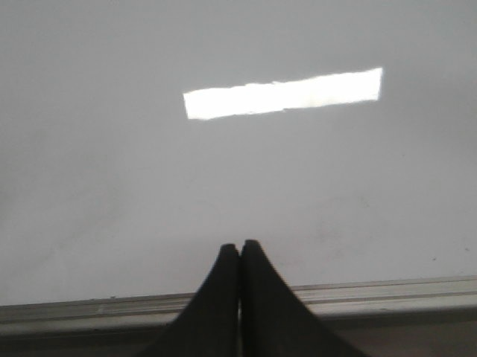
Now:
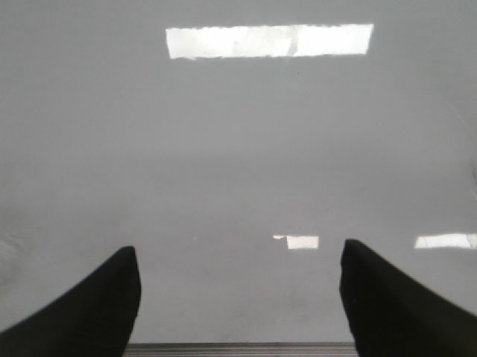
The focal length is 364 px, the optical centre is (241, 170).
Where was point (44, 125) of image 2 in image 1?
[37, 67]
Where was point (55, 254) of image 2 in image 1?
[42, 199]
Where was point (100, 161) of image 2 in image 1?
[94, 98]
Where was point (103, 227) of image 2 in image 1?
[97, 165]
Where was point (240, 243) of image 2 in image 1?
[252, 172]
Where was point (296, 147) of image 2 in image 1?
[307, 65]
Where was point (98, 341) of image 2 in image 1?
on the gripper
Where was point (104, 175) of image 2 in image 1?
[98, 112]
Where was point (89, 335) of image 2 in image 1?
on the gripper
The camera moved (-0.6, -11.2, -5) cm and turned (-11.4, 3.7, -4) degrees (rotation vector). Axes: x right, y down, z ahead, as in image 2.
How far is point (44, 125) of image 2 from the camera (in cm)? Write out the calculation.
Same point in image 1: (37, 67)
Lens distortion: small
Without the rotation = (37, 67) rotated by (11.4, -3.7, 4) degrees = (-4, -41)
Disparity in y = -41 - 125 = -166 px
Pixels from centre = -41 - 170 = -211 px
Depth = (focal length · move down - pixels from centre · move ahead) / disparity = (364 · (-11.2) - (-211) · (-5)) / (-166) = (-4076.8 - 1055) / (-166) = -5131.8 / (-166) = 30.9 cm
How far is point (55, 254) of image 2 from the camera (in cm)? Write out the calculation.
Same point in image 1: (42, 199)
Lens distortion: small
Without the rotation = (42, 199) rotated by (11.4, -3.7, 4) degrees = (9, 111)
Disparity in y = 111 - 254 = -143 px
Pixels from centre = 111 - 170 = -59 px
Depth = (focal length · move down - pixels from centre · move ahead) / disparity = (364 · (-11.2) - (-59) · (-5)) / (-143) = (-4076.8 - 295) / (-143) = -4371.8 / (-143) = 30.6 cm
